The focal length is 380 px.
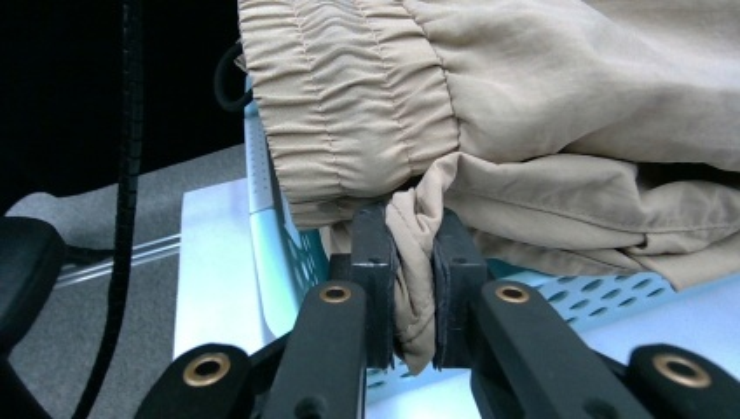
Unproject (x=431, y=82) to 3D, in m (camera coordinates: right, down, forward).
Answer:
(0.016, -0.033, 0.098)

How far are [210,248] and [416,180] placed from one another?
19.6 centimetres

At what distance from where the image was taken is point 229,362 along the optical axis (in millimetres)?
56

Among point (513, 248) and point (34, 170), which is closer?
point (513, 248)

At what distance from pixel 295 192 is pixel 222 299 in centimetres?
15.7

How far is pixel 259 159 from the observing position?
0.594 ft

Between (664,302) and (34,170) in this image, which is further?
(34,170)

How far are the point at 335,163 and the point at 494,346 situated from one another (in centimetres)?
5.5

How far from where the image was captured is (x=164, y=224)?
4.032 ft

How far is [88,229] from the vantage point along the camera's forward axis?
1236 millimetres

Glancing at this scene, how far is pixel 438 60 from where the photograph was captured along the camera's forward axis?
0.099 metres

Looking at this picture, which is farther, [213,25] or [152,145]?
[152,145]

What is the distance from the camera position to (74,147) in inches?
42.02

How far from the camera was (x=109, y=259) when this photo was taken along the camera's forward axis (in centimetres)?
114.0

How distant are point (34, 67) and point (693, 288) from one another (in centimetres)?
120.5

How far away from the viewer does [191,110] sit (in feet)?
3.659

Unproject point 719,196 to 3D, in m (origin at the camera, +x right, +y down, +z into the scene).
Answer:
(0.095, -0.003, 0.102)

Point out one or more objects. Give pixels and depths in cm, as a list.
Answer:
- gathered waistband [358, 112]: 9.5 cm
- tan shorts [524, 96]: 9.3 cm
- blue basket [288, 254]: 14.5 cm
